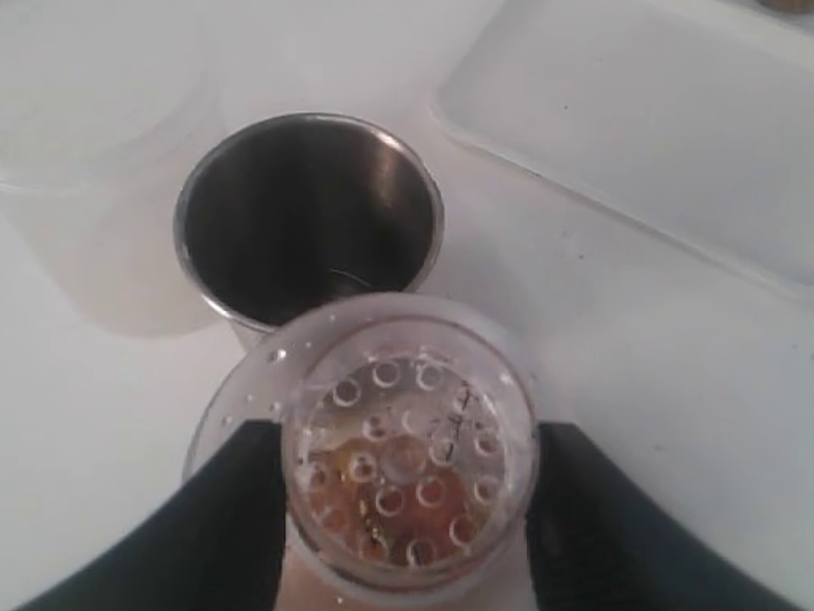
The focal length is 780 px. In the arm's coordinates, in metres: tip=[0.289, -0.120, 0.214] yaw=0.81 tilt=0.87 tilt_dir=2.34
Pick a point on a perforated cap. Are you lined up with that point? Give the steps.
Perforated cap: pixel (407, 453)
Going straight down, the gripper lands at: (374, 605)
Error right in the picture ≈ -0.001 m
Error up in the picture ≈ -0.002 m
Picture right, in the arm's axes = (cos(yaw), sin(yaw)) = (cos(0.81), sin(0.81)) = (0.689, 0.724)
Picture up, in the arm's axes = (-sin(yaw), cos(yaw)) = (-0.724, 0.689)
Move = error right · picture right + error up · picture up = -0.001 · (0.689, 0.724) + (-0.002) · (-0.724, 0.689) = (0.001, -0.002) m
Target = tip + move = (0.289, -0.120) + (0.001, -0.002) = (0.290, -0.122) m
Length of the move = √(0.001² + (-0.002)²) = 0.002 m
Lined up (within 0.02 m)? 0.002 < 0.02, so yes
